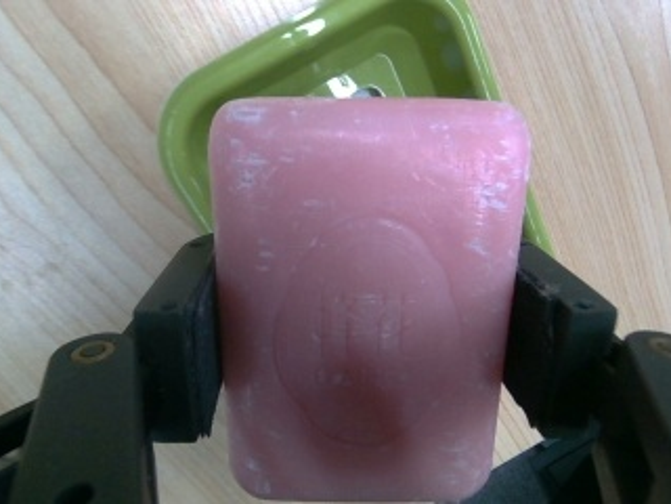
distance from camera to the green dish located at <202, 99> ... 0.113 m
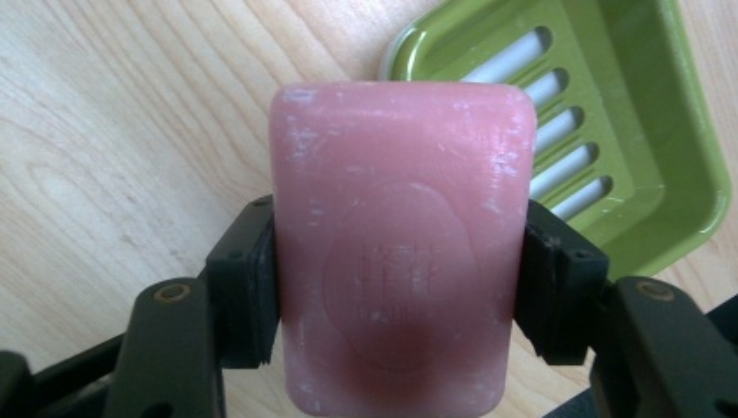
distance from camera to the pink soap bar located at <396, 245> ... 0.076 m
